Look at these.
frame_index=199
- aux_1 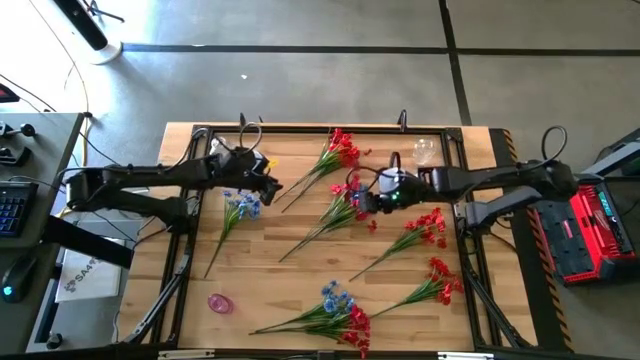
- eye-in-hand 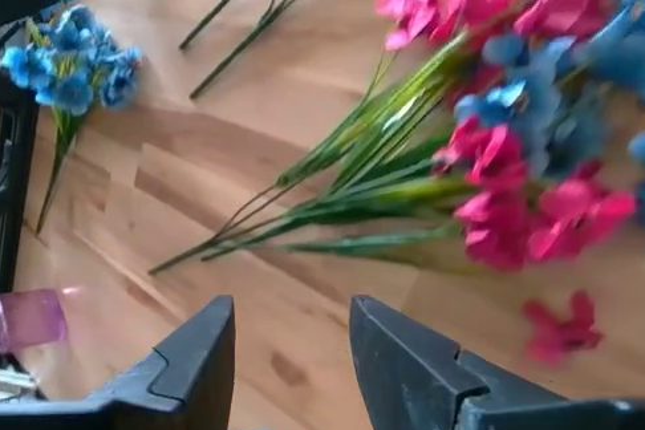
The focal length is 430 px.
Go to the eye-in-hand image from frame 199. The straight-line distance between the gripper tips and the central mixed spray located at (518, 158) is 13.0 cm.
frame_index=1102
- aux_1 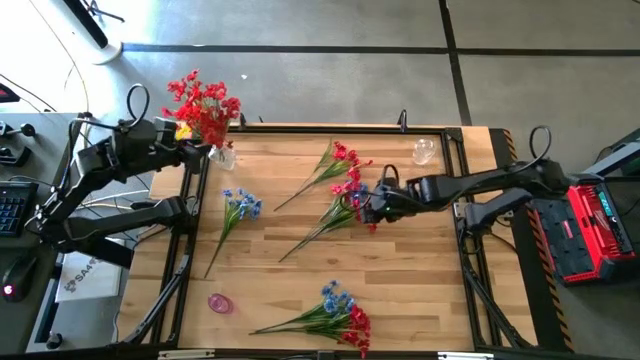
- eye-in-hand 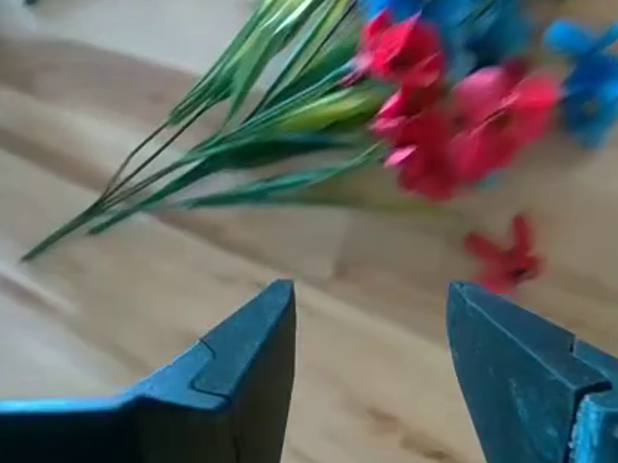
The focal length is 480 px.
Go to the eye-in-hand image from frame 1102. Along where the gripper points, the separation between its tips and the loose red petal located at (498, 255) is 8.9 cm.
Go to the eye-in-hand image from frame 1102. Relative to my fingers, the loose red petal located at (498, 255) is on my right.
